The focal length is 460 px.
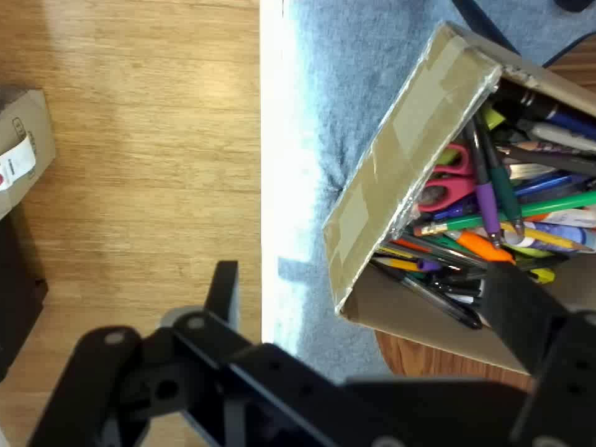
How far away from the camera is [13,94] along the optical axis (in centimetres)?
115.5

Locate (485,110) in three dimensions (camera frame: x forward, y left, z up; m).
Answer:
(0.312, -0.125, 0.076)

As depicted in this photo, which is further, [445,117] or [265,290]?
[265,290]

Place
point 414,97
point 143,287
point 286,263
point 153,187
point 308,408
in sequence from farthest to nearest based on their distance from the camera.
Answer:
point 143,287
point 153,187
point 286,263
point 414,97
point 308,408

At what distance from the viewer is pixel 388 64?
884mm

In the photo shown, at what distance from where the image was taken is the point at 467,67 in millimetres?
258

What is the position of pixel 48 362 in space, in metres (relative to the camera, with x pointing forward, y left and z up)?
(1.830, 1.031, -0.575)

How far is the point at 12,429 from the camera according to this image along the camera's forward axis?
2.096 m

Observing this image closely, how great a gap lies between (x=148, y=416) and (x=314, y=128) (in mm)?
887

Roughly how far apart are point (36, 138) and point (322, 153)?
799 millimetres

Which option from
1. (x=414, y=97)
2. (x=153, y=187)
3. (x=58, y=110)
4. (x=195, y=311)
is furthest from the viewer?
(x=153, y=187)

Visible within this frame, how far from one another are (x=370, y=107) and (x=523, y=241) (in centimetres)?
62.2

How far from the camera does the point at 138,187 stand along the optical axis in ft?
4.614

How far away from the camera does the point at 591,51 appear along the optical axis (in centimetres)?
33.9

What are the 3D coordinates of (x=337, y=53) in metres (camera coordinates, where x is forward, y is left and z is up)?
(0.874, -0.074, 0.324)

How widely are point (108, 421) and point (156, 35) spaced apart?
1.222 meters

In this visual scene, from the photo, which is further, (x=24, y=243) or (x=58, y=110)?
(x=24, y=243)

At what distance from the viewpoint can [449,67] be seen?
0.278m

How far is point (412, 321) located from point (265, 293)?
32.03 inches

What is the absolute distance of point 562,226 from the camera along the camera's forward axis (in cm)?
37.6

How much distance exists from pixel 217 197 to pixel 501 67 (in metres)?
1.253

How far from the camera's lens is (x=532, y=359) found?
135 millimetres
